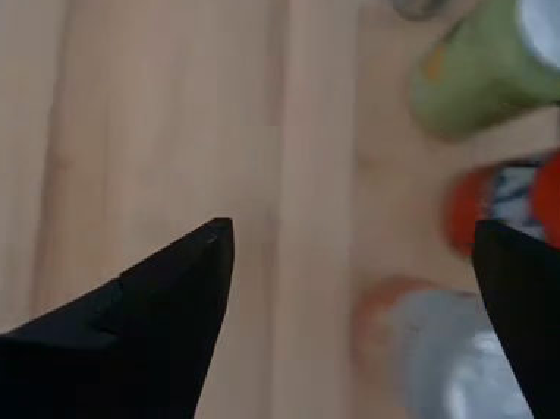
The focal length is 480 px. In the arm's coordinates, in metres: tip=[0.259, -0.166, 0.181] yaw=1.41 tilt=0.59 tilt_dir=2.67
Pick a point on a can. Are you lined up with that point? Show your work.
Can: at (430, 352)
Where the gripper would land: (270, 255)
Gap right in the picture ≈ 0.050 m
Gap up in the picture ≈ -0.038 m
Picture right, in the arm's axes = (cos(yaw), sin(yaw)) = (cos(1.41), sin(1.41)) = (0.160, 0.987)
Picture up, in the arm's axes = (-sin(yaw), cos(yaw)) = (-0.987, 0.160)
Move = gap right · picture right + gap up · picture up = 0.050 · (0.160, 0.987) + (-0.038) · (-0.987, 0.160) = (0.046, 0.043) m
Target = tip + move = (0.259, -0.166) + (0.046, 0.043) = (0.305, -0.123) m
Distance to move = √(0.046² + 0.043²) = 0.063 m
Lined up (within 0.02 m)? 0.063 ≥ 0.02, so no
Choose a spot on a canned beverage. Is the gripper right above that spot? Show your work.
Canned beverage: at (531, 52)
Where the gripper would land: (270, 255)
Gap right in the picture ≈ 0.097 m
Gap up in the picture ≈ 0.084 m
Picture right, in the arm's axes = (cos(yaw), sin(yaw)) = (cos(1.41), sin(1.41)) = (0.160, 0.987)
Picture up, in the arm's axes = (-sin(yaw), cos(yaw)) = (-0.987, 0.160)
Move = gap right · picture right + gap up · picture up = 0.097 · (0.160, 0.987) + 0.084 · (-0.987, 0.160) = (-0.067, 0.109) m
Target = tip + move = (0.259, -0.166) + (-0.067, 0.109) = (0.192, -0.057) m
Distance to move = √((-0.067)² + 0.109²) = 0.128 m
Lined up (within 0.02 m)? 0.128 ≥ 0.02, so no
